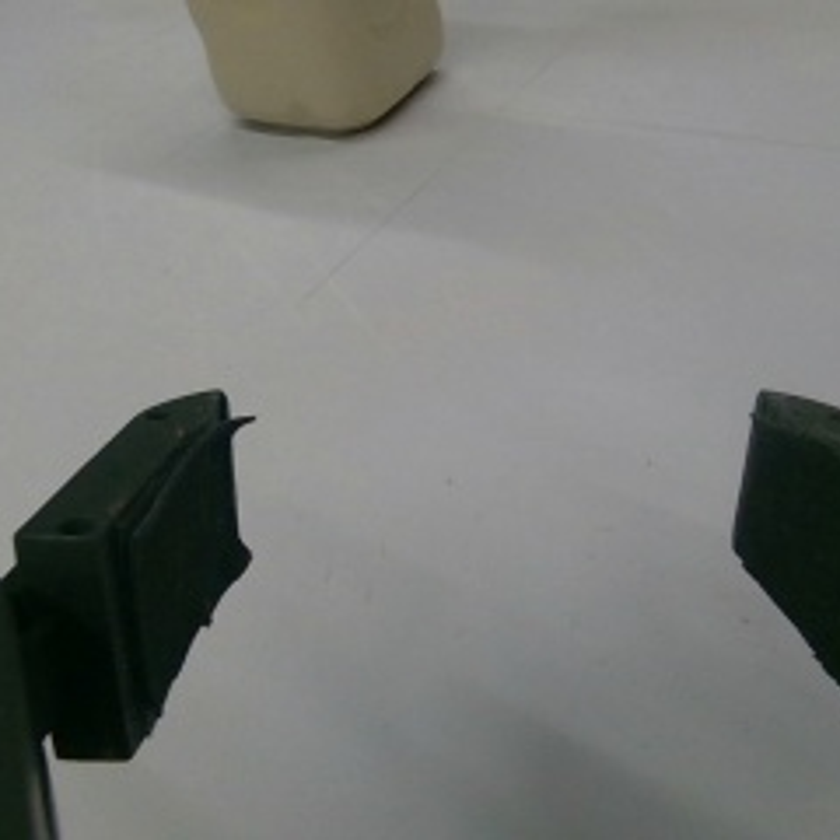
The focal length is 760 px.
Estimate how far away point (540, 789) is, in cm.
12.9
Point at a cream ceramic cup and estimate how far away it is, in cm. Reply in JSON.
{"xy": [320, 61], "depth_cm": 27.9}
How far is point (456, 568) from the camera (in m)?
0.161
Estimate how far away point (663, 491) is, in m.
0.168
